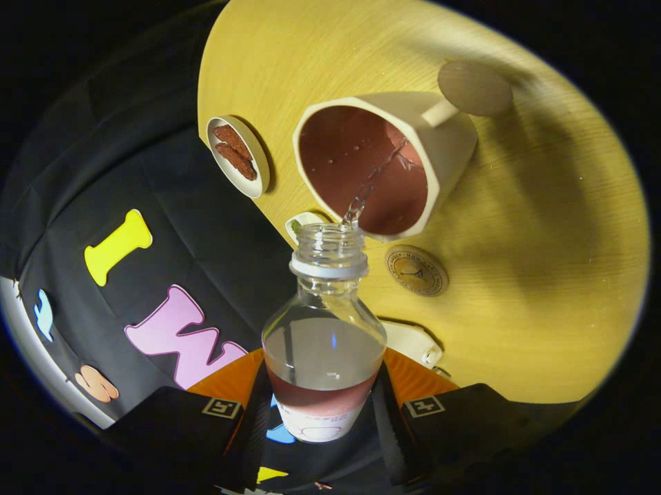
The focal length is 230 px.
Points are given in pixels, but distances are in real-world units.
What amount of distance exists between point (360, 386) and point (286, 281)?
56.7 cm

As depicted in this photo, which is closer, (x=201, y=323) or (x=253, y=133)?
(x=253, y=133)

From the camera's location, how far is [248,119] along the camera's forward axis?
0.290 metres

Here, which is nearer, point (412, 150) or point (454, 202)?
point (412, 150)

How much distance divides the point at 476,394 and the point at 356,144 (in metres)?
0.177

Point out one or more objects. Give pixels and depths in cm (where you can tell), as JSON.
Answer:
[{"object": "cup", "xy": [389, 161], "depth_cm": 15.9}, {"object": "table", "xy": [533, 275]}, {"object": "tan round coaster", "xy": [417, 271], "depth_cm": 28.1}, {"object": "white dish", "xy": [239, 156], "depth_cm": 36.0}, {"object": "bottle", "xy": [323, 337], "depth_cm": 8.9}]

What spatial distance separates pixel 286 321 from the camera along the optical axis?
0.096 meters

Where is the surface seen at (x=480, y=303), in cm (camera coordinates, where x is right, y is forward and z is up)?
(19.6, 23.9, -8.1)

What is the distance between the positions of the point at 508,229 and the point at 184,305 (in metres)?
0.719

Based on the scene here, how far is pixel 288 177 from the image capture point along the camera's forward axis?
352 millimetres

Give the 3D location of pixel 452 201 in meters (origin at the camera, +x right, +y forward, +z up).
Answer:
(0.111, 0.182, 0.049)

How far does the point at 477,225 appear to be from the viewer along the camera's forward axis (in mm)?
178

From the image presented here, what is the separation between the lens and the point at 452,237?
0.210 meters

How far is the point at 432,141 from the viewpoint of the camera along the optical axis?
7.3 cm

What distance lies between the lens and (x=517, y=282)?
175 millimetres

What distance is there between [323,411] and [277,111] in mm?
349

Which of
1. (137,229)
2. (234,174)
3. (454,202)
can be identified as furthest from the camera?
(137,229)

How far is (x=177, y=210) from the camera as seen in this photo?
0.578 m
